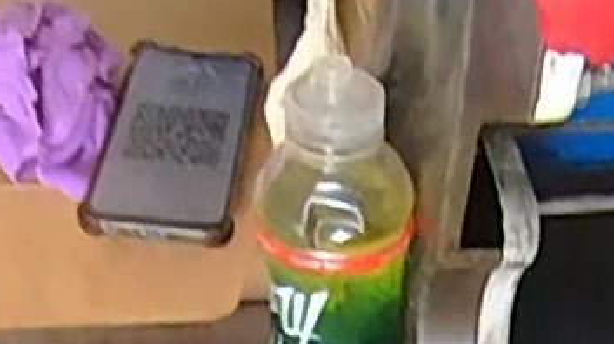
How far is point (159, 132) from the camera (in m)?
0.606
